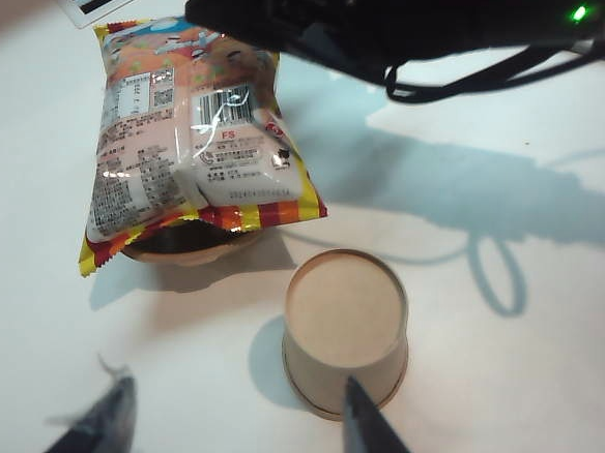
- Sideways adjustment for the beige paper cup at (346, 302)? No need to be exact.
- 4 cm right
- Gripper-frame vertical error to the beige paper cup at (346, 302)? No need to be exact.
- 6 cm down
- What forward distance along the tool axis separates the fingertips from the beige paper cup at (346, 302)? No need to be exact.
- 9 cm
